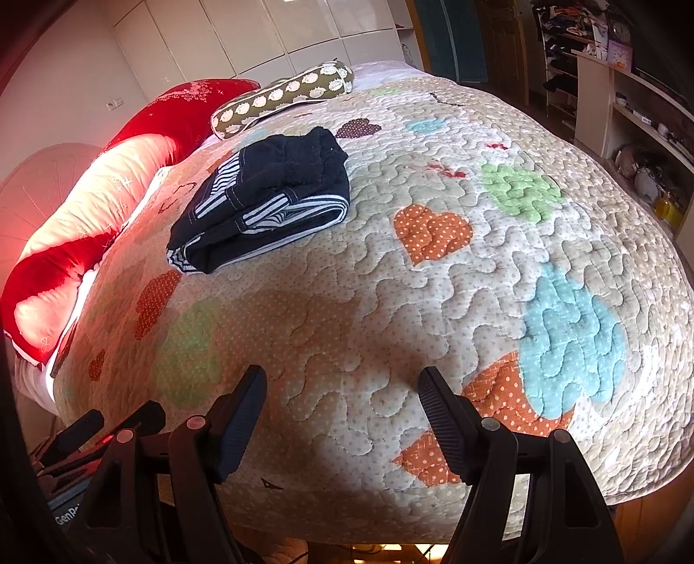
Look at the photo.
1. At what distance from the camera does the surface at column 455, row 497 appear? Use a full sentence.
From the viewpoint of this photo, the surface at column 455, row 497 is 10 centimeters away.
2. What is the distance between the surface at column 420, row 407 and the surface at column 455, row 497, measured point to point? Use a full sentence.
The distance from the surface at column 420, row 407 to the surface at column 455, row 497 is 6 centimeters.
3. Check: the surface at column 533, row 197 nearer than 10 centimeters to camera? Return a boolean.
False
